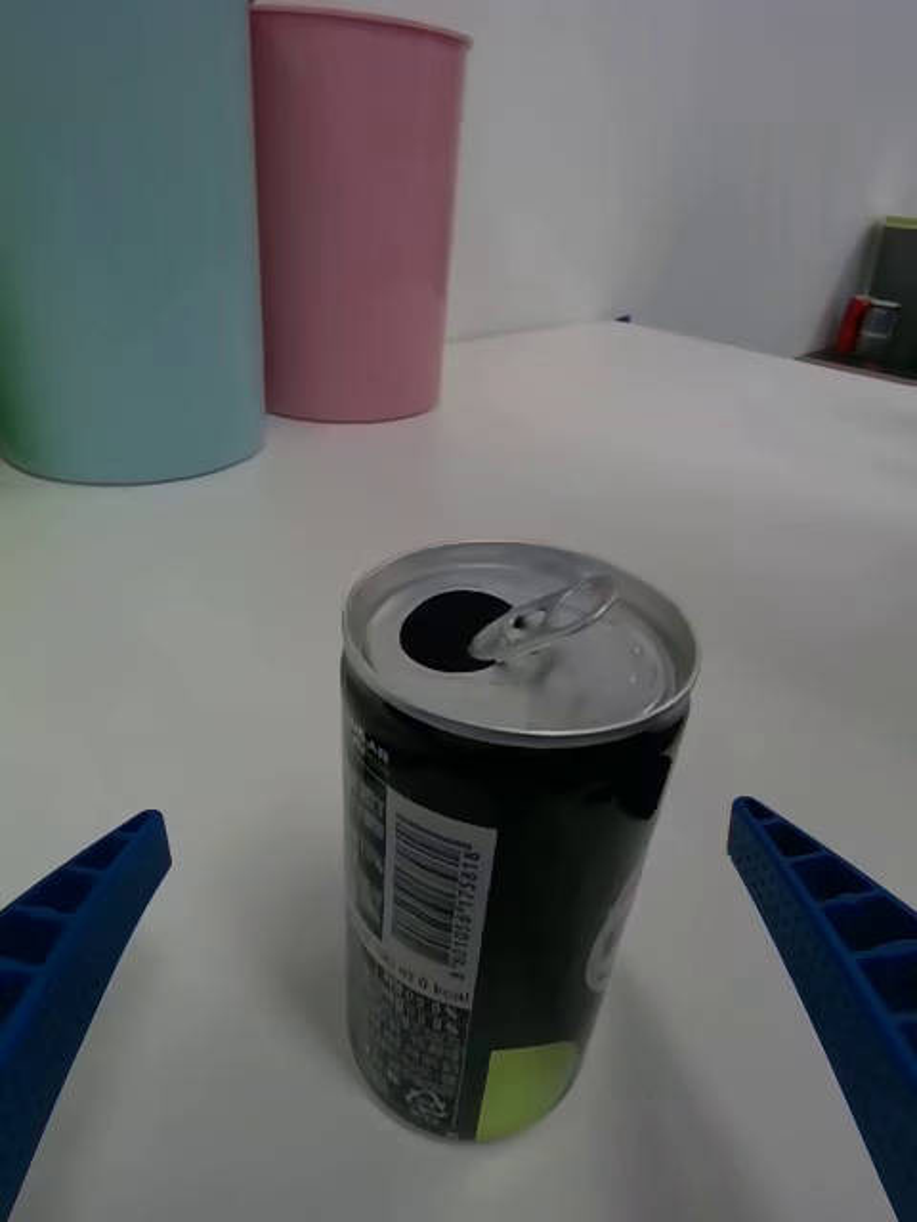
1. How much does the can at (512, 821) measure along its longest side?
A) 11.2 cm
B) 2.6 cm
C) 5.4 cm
A) 11.2 cm
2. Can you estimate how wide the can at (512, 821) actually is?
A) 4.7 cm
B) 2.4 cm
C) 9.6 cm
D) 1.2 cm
A) 4.7 cm
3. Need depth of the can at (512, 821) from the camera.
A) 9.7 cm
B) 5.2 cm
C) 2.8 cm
A) 9.7 cm
